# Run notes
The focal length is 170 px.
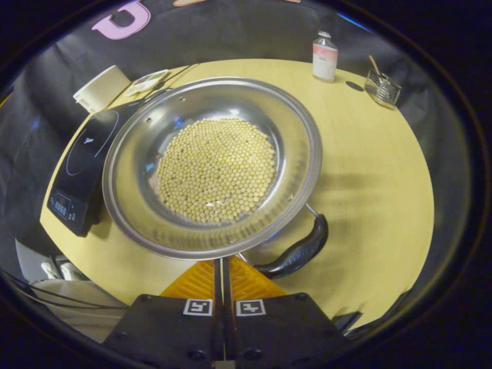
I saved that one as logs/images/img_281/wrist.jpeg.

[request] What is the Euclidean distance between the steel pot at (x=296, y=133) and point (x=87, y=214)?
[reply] 347 mm
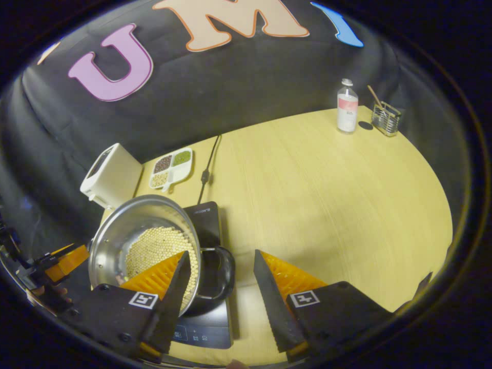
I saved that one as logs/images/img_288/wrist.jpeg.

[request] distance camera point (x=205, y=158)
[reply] 438 mm
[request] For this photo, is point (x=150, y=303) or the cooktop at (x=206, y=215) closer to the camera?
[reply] point (x=150, y=303)
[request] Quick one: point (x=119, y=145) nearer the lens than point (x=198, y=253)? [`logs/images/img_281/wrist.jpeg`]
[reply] nope
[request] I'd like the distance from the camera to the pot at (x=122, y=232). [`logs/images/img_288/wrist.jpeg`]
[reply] 267 mm
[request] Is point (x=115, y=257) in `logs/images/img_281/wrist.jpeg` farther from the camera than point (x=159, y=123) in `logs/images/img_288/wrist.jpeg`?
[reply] nope
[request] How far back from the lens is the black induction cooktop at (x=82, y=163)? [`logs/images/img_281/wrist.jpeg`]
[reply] 205 mm
